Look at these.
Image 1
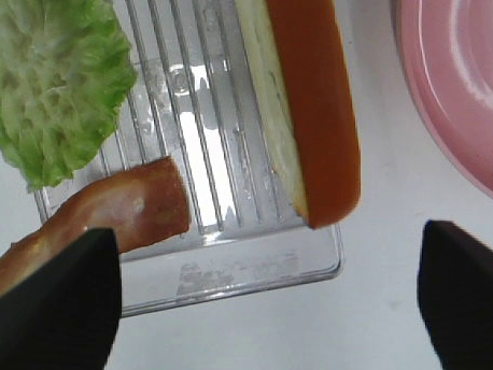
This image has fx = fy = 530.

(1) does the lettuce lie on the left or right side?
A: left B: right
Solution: A
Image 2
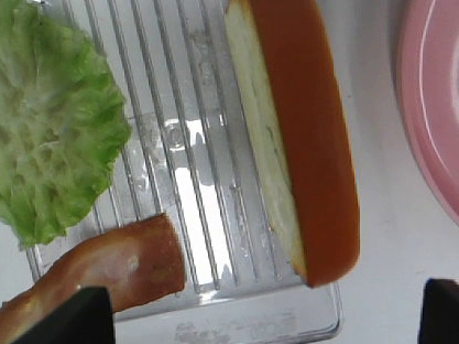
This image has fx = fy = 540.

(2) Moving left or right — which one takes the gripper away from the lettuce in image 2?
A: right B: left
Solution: A
